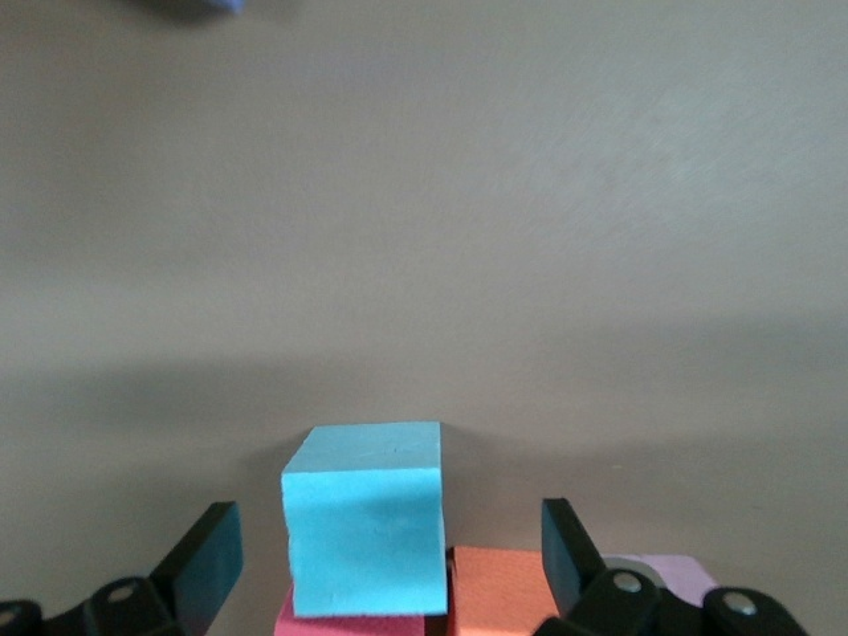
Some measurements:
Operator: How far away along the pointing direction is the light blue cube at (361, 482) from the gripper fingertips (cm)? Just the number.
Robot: 2.2
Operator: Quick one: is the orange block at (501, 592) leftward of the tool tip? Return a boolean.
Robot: false
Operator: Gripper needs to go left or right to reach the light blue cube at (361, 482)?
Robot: left
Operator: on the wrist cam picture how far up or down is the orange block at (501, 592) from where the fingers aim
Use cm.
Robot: down: 7.0
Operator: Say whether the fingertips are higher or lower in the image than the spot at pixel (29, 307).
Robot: lower
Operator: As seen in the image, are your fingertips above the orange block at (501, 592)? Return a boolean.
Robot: true
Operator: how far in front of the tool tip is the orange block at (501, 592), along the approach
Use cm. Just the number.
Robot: 5.7
